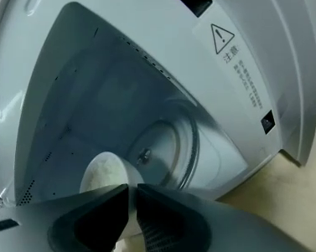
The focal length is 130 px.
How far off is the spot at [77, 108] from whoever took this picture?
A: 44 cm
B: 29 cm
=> B
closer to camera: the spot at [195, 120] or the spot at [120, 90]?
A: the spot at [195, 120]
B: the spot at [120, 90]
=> A
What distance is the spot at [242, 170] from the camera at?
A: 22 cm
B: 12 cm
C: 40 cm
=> B
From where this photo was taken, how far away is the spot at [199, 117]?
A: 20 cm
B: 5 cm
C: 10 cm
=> A
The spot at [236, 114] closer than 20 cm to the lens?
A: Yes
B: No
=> A
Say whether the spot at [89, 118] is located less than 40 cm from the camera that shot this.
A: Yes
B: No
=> A
